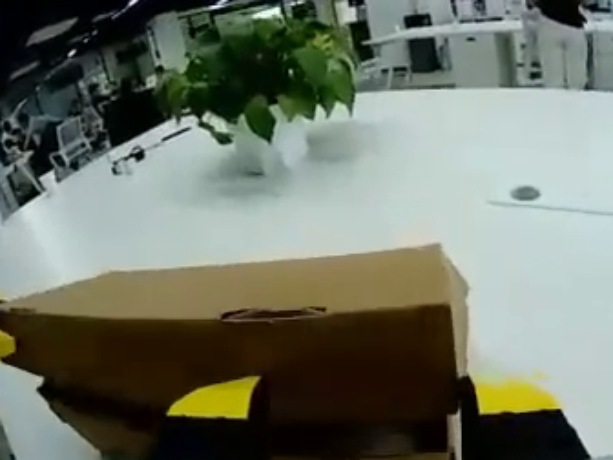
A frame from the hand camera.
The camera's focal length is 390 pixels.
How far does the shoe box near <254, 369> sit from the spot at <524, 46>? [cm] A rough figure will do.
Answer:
318 centimeters
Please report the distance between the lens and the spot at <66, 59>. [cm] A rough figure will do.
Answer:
474 centimeters
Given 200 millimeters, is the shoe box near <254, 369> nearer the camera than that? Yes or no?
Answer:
yes
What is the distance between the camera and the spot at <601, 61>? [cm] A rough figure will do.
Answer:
194 centimeters
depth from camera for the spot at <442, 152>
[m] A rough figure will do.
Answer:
0.60 meters
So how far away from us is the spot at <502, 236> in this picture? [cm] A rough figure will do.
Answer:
38 centimeters
